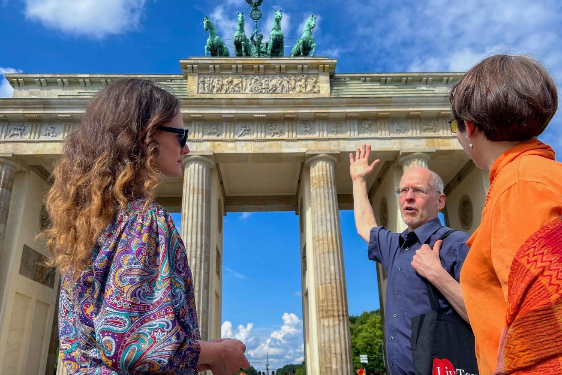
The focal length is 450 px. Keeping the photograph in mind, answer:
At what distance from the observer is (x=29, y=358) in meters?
19.5

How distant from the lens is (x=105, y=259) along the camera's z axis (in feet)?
5.55

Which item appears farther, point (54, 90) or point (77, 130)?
point (54, 90)

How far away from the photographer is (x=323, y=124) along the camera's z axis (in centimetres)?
1948

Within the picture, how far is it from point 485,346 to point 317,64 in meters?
20.1

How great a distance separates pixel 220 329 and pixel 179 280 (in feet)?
68.5

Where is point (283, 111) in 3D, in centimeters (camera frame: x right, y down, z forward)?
(9, -319, 1909)

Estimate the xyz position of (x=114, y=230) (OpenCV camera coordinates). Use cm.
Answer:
(-64, 16, 176)

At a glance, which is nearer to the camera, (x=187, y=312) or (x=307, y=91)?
(x=187, y=312)

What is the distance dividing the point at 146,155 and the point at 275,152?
55.9 ft

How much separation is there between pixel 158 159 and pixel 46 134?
63.6 ft

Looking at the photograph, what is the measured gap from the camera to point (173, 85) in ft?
68.6

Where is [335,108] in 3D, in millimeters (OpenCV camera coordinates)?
(2333, -3351, 19246)

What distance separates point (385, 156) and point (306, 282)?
6.55 metres

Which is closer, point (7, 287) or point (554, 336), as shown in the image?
point (554, 336)

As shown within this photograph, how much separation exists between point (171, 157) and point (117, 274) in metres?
0.70

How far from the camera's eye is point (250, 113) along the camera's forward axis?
19114 mm

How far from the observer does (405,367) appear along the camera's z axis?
271cm

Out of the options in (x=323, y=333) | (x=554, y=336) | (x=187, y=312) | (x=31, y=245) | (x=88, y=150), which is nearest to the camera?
(x=554, y=336)

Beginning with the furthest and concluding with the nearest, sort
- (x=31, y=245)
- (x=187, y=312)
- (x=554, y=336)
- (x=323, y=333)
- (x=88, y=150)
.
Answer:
(x=31, y=245)
(x=323, y=333)
(x=88, y=150)
(x=187, y=312)
(x=554, y=336)

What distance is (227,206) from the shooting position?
2606cm

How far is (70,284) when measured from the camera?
1.81 meters

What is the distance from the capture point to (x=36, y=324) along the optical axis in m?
20.1
